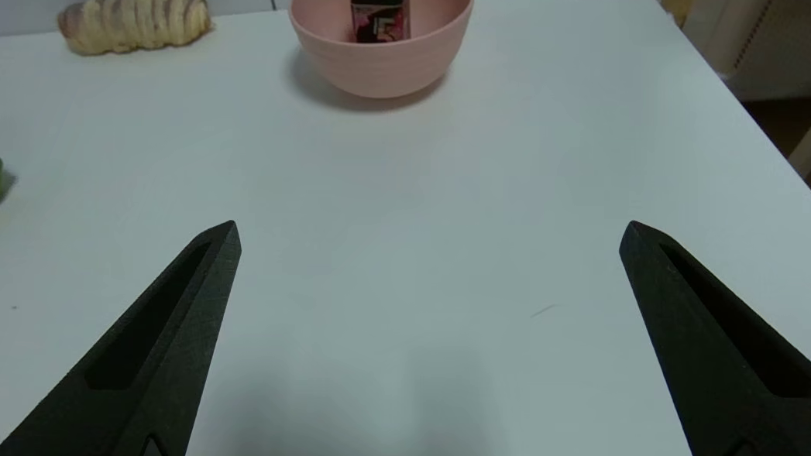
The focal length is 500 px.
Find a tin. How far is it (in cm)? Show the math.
Pixel: (379, 8)
Edges: (351, 10), (409, 10)
Size in pixels = 409 - 351 = 58 px
Physical size ≈ 4.6 cm
Distance = focal length × physical size / size in pixels = 500 × 4.6 / 58 = 39.7 cm
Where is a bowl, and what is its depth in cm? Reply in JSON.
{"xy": [381, 63], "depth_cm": 36.2}
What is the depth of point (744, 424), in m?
0.075
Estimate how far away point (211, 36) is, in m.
0.531
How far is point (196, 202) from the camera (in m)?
0.377
